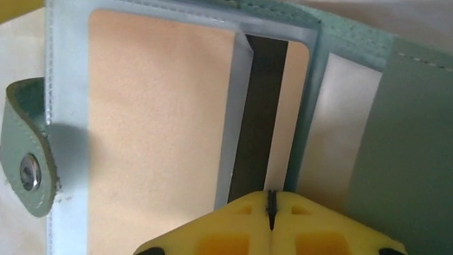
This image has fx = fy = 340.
How far do you have to raise or lower the gripper, in its own frame, to point straight at the orange credit card at (158, 120) (cm)? Tell me briefly. -> Target offset 2.4 cm up.
How far must I push the gripper forward so the fingertips line up with the orange credit card at (158, 120) (cm)? Tell me briefly. -> Approximately 0.8 cm.
left or right of the jaws: the orange credit card at (158, 120)
Tell me briefly. -> Left, that's it.
